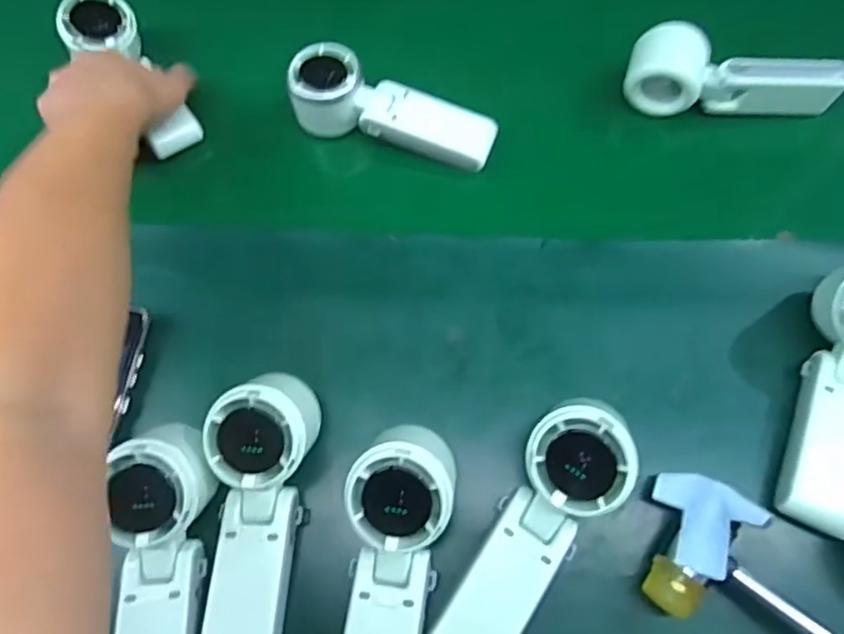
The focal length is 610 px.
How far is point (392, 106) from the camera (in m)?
0.46
